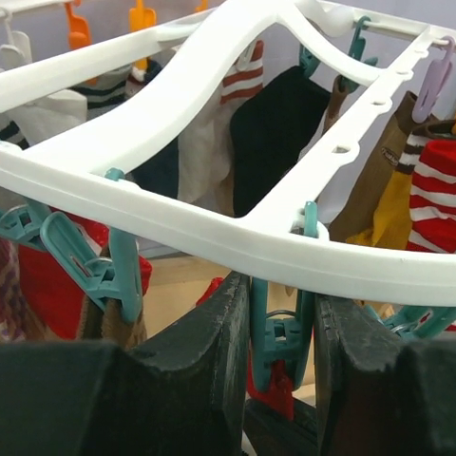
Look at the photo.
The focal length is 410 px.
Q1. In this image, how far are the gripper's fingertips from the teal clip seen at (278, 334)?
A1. 2.1 cm

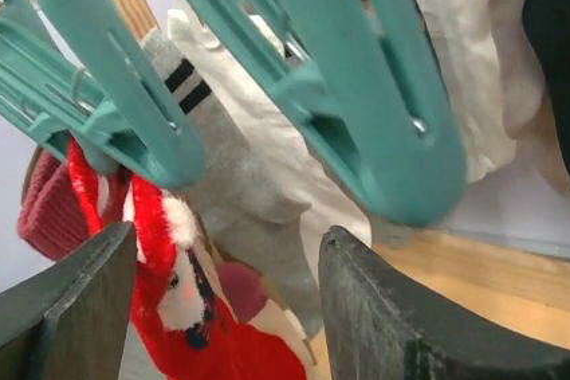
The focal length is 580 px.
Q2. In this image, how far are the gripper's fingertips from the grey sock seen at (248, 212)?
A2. 25.5 cm

